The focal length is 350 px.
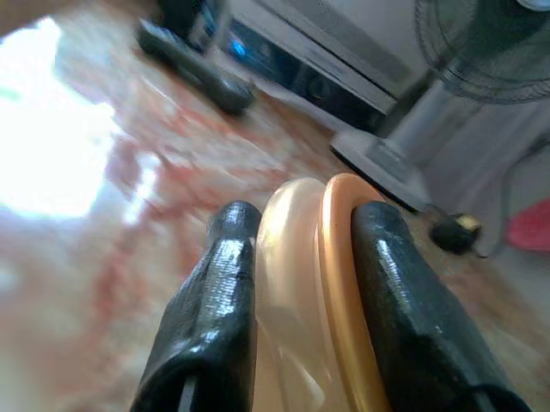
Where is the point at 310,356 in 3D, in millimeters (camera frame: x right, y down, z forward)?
(6, 28, 66)

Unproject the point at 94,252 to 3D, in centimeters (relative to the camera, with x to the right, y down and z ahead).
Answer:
(-9.8, 2.5, 18.7)

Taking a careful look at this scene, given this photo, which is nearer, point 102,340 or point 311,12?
point 102,340

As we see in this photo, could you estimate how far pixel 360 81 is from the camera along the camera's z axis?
74.9cm

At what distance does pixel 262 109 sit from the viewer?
55.7 cm

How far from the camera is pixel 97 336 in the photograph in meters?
0.15

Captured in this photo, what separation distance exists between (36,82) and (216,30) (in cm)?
41.8

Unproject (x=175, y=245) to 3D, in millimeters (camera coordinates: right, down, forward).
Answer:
(-66, 25, 227)

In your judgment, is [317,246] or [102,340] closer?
[317,246]

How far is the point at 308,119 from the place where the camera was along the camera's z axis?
688mm

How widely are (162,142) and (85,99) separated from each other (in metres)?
0.07

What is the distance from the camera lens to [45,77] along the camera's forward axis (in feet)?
0.93

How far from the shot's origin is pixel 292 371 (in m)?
0.07

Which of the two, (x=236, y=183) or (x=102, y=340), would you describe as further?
(x=236, y=183)

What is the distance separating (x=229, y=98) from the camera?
1.448 ft

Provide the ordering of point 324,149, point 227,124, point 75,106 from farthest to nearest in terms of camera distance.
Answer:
point 324,149 > point 227,124 > point 75,106

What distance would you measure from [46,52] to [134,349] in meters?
0.29

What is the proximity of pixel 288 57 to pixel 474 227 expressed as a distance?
451mm

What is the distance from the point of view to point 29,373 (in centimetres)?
13.1

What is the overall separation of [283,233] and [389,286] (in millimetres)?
25

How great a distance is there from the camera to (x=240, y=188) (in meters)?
0.33

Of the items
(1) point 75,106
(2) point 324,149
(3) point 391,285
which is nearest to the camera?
(3) point 391,285

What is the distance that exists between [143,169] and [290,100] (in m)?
0.48
